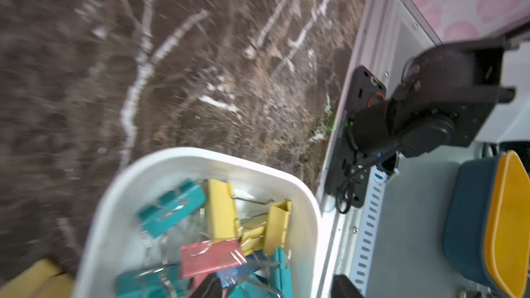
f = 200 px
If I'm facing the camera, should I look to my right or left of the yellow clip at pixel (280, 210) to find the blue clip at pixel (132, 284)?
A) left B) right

B)

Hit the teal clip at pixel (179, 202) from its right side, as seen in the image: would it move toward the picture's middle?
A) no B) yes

A)

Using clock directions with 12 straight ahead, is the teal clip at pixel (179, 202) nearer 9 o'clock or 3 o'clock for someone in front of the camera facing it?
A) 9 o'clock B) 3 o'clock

B)

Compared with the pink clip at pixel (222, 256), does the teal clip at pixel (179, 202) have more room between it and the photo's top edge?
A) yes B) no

B)

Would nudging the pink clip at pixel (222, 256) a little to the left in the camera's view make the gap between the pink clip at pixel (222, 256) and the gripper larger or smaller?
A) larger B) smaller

A)

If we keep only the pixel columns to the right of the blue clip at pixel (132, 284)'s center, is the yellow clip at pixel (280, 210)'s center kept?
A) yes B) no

A)

